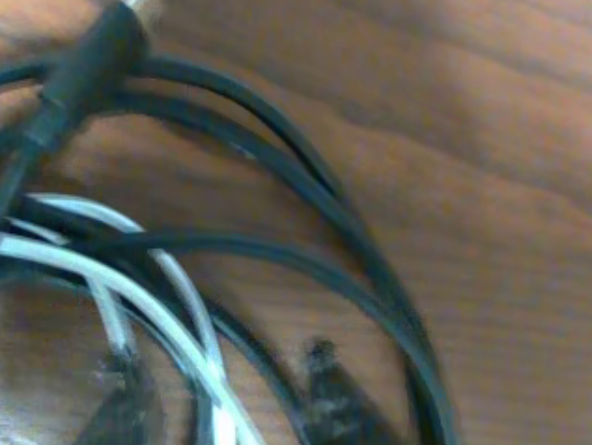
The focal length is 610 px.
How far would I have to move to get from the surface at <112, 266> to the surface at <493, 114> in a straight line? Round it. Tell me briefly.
Just about 0.11 metres.
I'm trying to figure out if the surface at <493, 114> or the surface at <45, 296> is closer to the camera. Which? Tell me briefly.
The surface at <45, 296>, it seems.
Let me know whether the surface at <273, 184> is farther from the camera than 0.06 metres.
yes
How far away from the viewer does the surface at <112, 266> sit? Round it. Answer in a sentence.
It's about 0.12 metres away.
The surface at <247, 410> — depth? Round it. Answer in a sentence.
The surface at <247, 410> sits about 0.14 metres away.
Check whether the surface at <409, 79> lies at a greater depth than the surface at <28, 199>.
yes
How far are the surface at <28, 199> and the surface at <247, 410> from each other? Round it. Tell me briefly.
Estimated: 0.07 metres.
